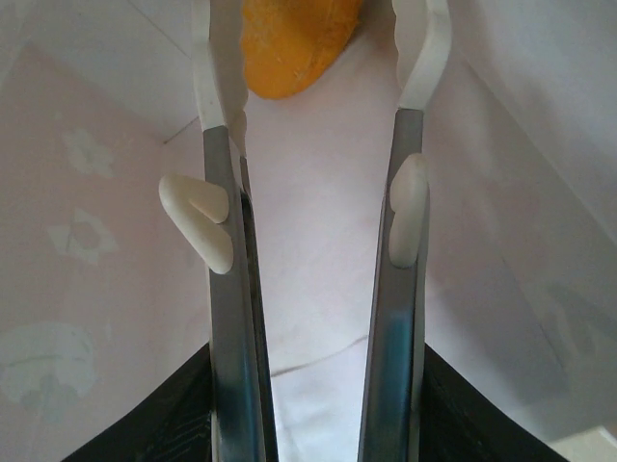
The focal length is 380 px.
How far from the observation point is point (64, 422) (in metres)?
0.322

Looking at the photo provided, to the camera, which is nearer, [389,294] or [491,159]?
[389,294]

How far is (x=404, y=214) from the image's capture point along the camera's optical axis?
7.8 centimetres

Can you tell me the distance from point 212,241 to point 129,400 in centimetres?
28.6

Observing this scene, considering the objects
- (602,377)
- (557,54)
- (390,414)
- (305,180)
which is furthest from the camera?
(305,180)

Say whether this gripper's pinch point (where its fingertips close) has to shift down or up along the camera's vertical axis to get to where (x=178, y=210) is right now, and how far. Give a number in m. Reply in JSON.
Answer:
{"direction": "up", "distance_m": 0.037}

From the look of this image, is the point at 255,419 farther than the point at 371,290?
No

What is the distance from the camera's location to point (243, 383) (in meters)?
0.075

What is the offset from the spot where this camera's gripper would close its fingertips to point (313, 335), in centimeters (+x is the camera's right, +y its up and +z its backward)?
(0.2, -3.4, -14.0)

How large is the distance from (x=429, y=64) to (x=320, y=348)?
18.3 cm

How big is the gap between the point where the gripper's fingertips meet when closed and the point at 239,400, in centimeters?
2.6

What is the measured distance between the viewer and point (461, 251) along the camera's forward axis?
7.92 inches

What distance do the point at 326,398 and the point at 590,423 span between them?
0.430ft

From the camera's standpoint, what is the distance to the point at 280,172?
0.264 m

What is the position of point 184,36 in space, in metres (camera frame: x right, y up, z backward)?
(-0.108, 0.168, -0.326)

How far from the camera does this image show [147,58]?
0.348 metres

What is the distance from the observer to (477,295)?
195 millimetres

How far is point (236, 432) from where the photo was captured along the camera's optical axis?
0.072 metres

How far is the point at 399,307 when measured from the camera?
74 millimetres

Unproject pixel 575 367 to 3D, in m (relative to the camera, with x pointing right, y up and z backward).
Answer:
(0.123, -0.064, -0.173)

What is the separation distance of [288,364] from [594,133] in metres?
0.209

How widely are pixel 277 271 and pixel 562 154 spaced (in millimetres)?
173

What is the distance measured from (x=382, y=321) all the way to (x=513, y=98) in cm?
17.7

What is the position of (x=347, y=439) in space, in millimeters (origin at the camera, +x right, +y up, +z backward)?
(23, -123, -219)

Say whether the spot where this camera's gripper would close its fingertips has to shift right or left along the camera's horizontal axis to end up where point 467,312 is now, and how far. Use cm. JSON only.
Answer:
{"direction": "right", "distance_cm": 8.1}

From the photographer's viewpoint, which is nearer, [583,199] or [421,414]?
[421,414]

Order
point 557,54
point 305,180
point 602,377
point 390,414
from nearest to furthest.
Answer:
point 390,414 < point 602,377 < point 557,54 < point 305,180
